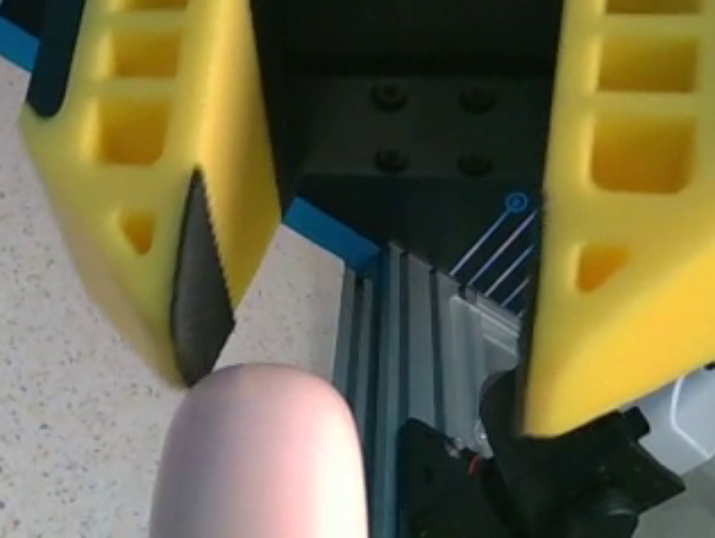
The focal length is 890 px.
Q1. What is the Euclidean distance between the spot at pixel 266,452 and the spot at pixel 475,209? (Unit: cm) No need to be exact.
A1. 67

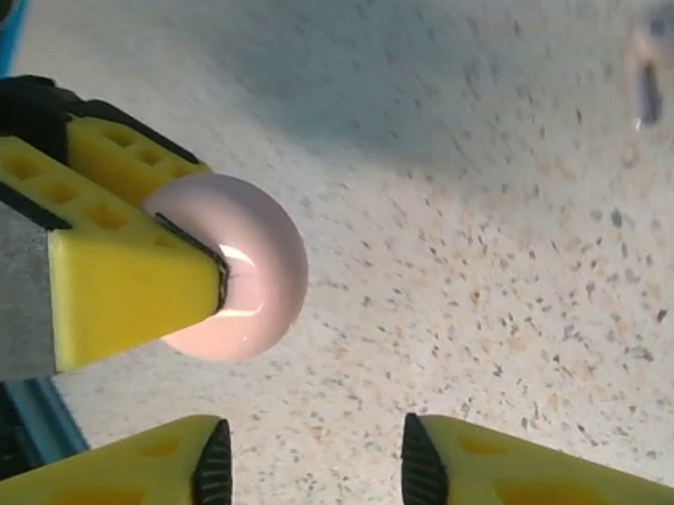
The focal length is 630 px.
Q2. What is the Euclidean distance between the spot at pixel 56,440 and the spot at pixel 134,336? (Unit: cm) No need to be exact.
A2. 32

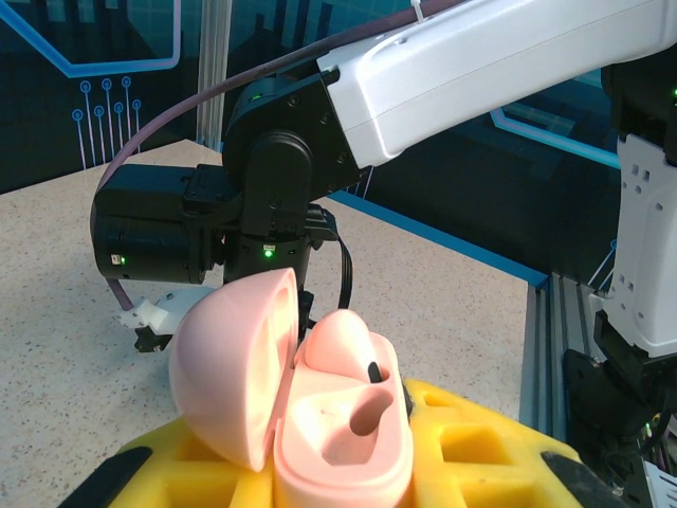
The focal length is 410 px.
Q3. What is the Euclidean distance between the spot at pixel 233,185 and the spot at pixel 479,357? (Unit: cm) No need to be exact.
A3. 39

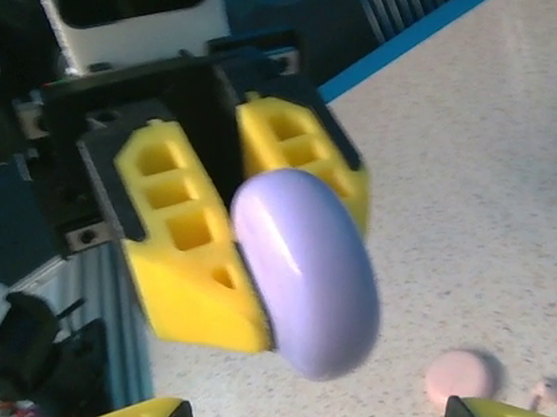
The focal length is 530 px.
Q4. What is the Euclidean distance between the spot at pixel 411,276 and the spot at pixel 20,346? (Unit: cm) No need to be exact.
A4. 37

